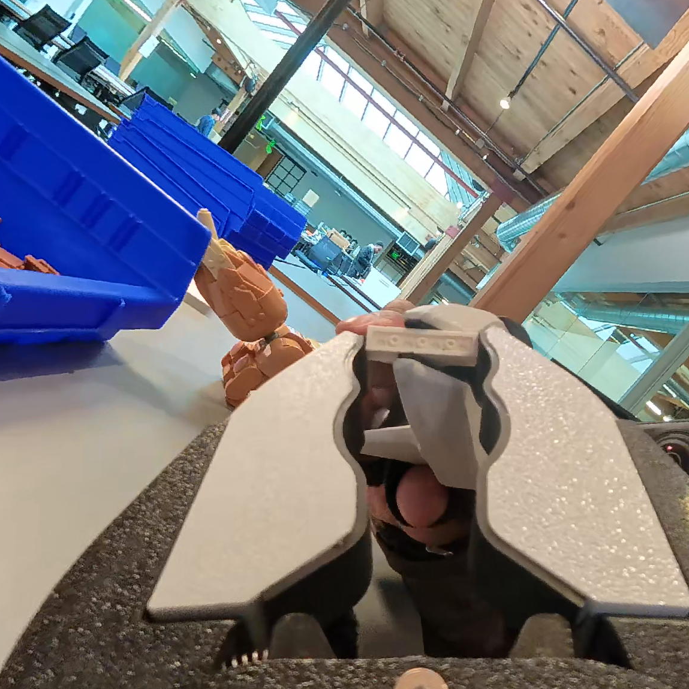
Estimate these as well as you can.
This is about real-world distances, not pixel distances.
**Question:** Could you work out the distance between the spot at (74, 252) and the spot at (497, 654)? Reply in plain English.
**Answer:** They're about 388 mm apart.

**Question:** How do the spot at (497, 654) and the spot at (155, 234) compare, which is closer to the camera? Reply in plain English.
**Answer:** The spot at (497, 654) is closer to the camera.

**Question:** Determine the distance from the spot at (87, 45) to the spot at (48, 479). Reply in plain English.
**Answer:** Somewhere around 6389 mm.

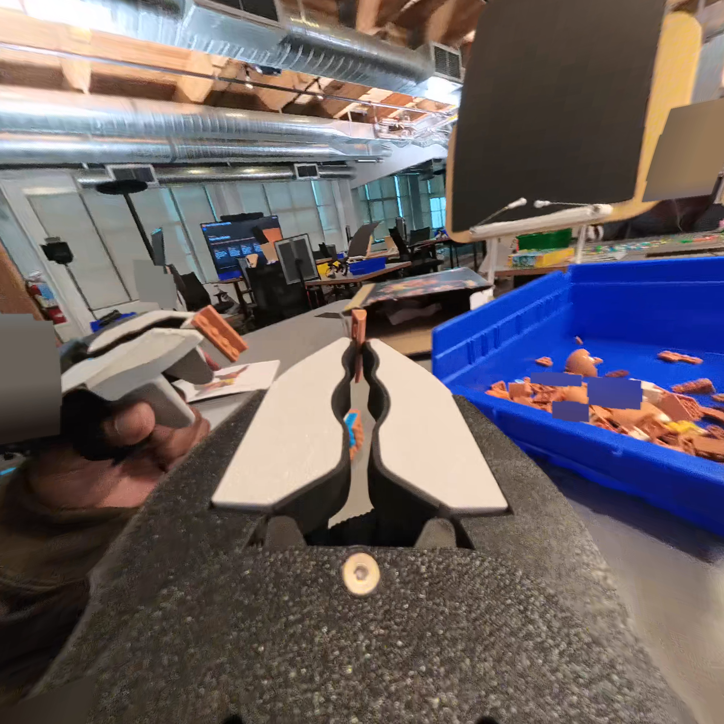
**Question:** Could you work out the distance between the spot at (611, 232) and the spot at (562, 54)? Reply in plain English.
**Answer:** They're about 1993 mm apart.

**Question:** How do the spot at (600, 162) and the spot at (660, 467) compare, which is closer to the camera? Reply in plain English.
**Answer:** The spot at (660, 467) is closer to the camera.

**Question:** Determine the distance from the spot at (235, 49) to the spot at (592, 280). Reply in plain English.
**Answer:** Somewhere around 3337 mm.

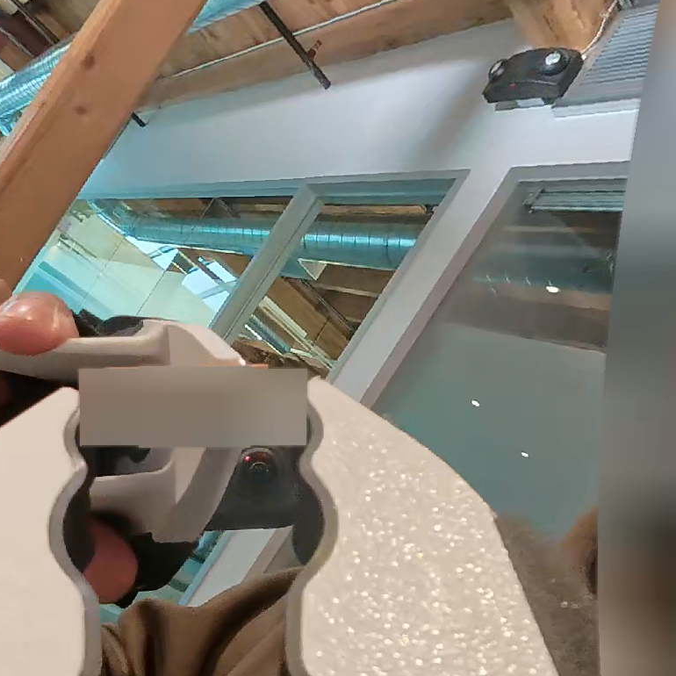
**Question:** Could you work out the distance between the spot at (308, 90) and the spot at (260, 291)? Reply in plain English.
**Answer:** They're about 1326 mm apart.

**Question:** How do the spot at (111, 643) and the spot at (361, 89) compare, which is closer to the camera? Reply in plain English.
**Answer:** The spot at (111, 643) is closer to the camera.

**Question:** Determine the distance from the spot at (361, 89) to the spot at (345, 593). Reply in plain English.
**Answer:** Somewhere around 3852 mm.

